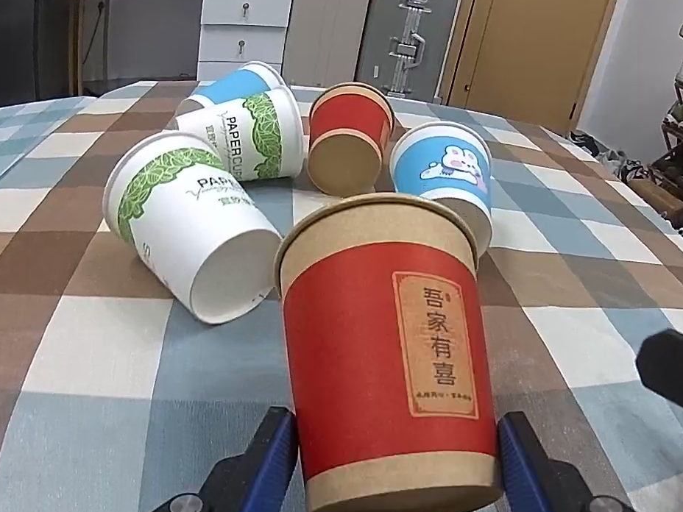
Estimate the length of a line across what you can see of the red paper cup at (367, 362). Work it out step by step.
Physical size ≈ 5.7 cm
Edge pixels: (289, 373), (486, 347)
Size in pixels = √((486 − 289)² + (373 − 347)²) = 199 px
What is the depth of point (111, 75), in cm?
200.0
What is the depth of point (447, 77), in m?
2.580
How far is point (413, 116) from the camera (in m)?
0.618
